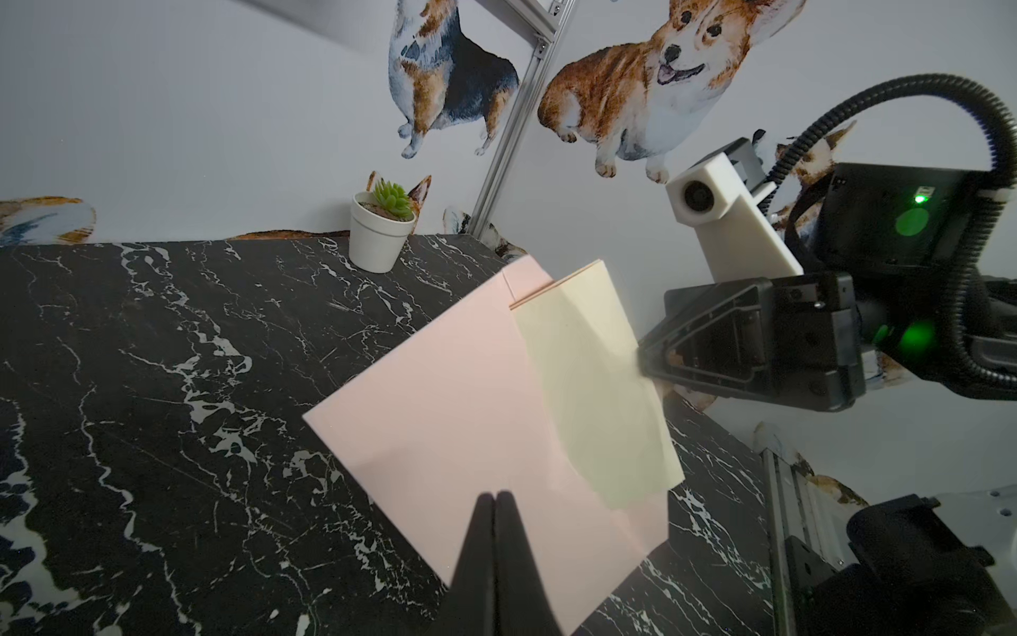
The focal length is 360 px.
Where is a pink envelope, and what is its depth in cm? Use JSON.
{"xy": [429, 444], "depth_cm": 15.1}
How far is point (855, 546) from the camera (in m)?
0.338
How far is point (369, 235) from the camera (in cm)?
49.2
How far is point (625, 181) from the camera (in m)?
0.685
